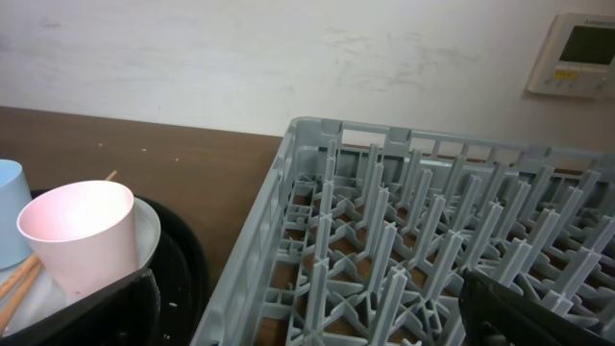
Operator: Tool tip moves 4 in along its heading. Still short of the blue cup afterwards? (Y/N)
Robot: Y
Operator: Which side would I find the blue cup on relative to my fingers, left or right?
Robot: Left
